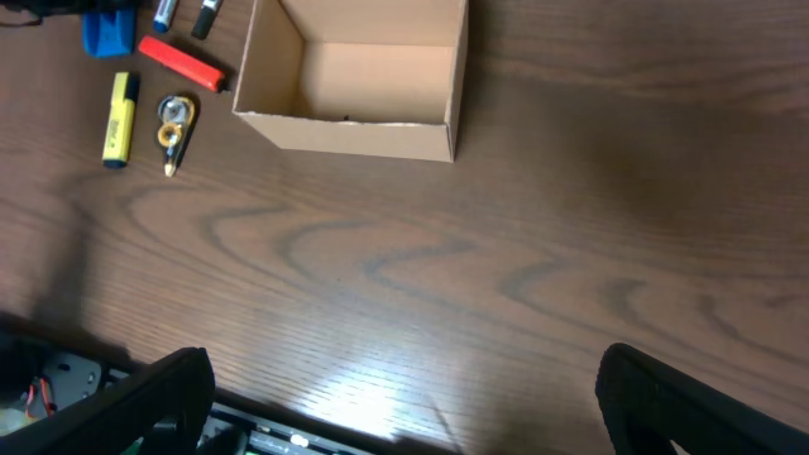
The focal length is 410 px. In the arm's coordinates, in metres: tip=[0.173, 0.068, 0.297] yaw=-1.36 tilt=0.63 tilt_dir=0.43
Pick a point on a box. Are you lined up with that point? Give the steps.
Box: at (349, 86)
Where the gripper would land if lowered straight down: (453, 319)
Gap right in the picture ~ -0.109 m
Gap up in the picture ~ 0.249 m
Picture right, in the arm's axes = (cos(yaw), sin(yaw)) = (cos(-1.36), sin(-1.36)) = (0.209, -0.978)
Picture up, in the arm's axes = (-sin(yaw), cos(yaw)) = (0.978, 0.209)
Move = gap right * picture right + gap up * picture up = -0.109 * (0.209, -0.978) + 0.249 * (0.978, 0.209) = (0.221, 0.159) m
Goal = tip + move = (0.173, 0.068) + (0.221, 0.159) = (0.394, 0.227) m
Distance to move = sqrt(0.221**2 + 0.159**2) = 0.272 m
Lined up (within 0.02 m)? 0.272 >= 0.02, so no
